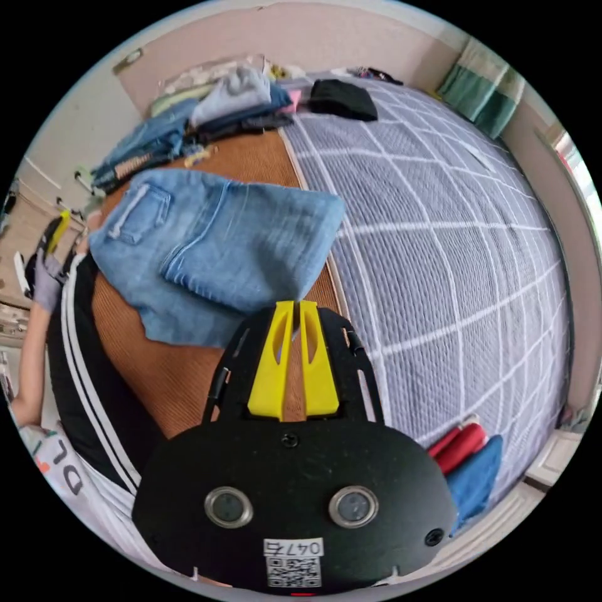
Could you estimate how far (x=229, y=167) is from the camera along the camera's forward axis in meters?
0.277

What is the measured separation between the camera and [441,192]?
28.4cm

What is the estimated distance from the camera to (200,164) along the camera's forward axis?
27.8 centimetres
